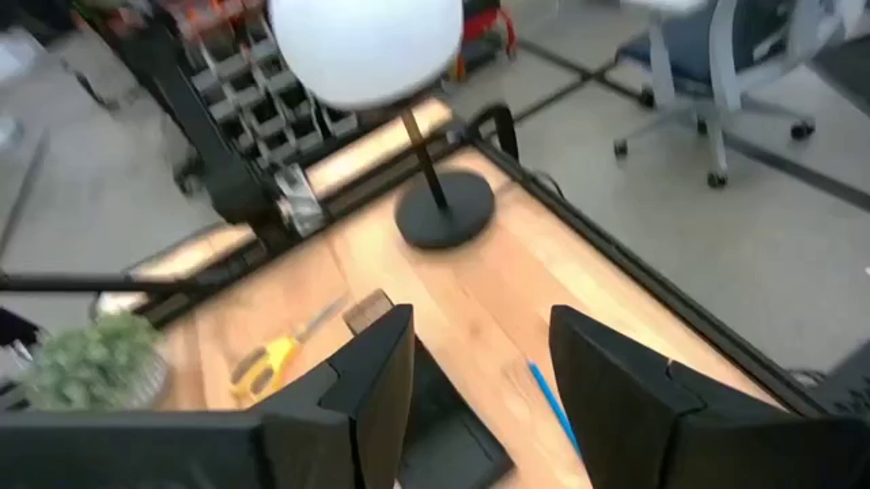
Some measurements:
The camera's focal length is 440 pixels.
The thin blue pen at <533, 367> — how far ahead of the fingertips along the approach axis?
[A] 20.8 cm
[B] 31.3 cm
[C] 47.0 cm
B
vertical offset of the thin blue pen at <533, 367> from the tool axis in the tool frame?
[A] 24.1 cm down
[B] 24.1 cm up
A
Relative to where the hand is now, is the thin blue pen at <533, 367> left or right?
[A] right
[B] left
A
